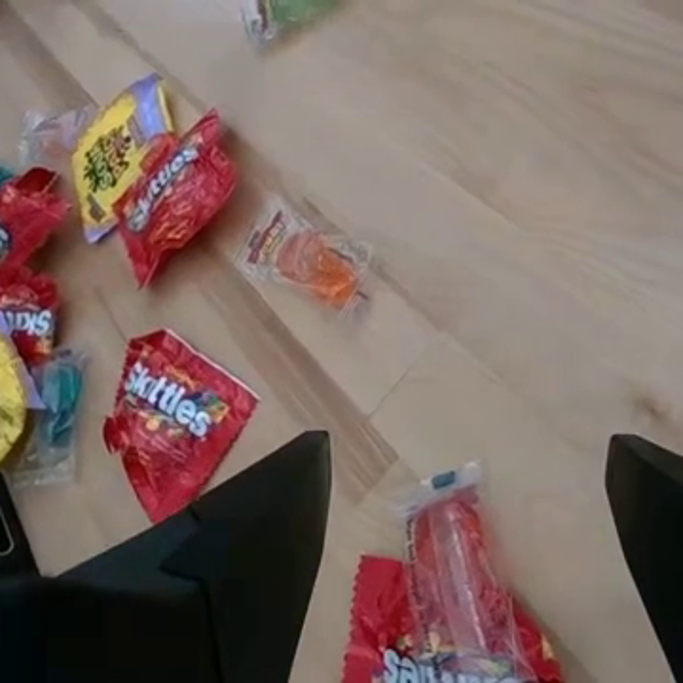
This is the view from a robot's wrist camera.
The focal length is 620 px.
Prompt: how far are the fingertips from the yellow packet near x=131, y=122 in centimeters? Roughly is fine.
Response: About 33 cm.

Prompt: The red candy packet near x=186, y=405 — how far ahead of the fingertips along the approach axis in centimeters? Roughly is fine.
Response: About 15 cm.

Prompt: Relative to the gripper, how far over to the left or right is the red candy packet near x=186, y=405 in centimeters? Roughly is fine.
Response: Left: 11 cm.

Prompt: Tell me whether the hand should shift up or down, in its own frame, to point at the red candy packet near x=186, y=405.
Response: Down.

